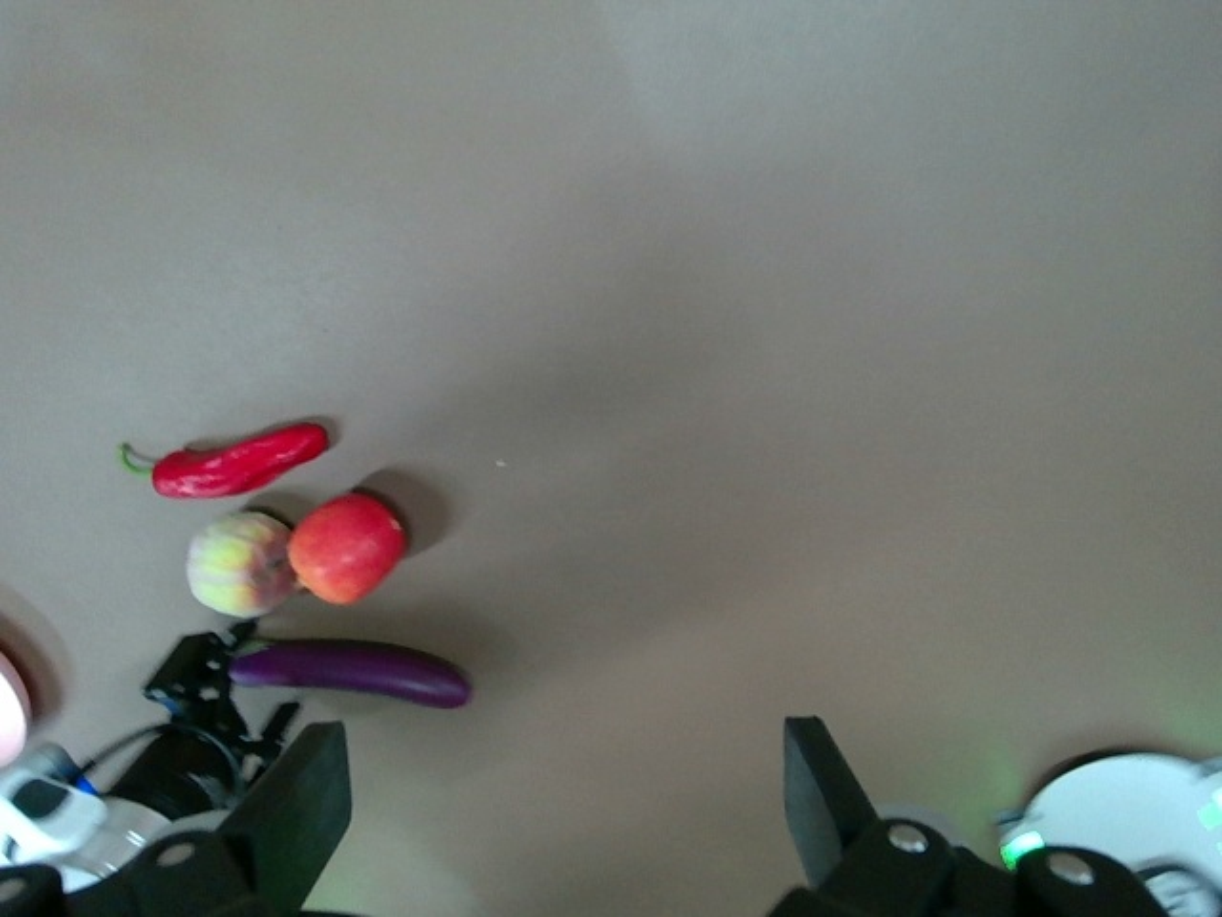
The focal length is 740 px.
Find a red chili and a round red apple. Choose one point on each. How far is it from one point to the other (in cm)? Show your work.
Red chili: pixel (243, 467), depth ≈ 52.3 cm
Round red apple: pixel (350, 543), depth ≈ 51.0 cm
Difference across the image ≈ 9.7 cm
Depth difference = 52.3 - 51.0 = 1.3 cm
Total distance = √(difference across the image² + depth difference²) = √(9.7² + 1.3²) = 9.8 cm
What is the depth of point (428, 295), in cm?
49.1
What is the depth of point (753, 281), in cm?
46.3
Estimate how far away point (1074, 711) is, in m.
0.580
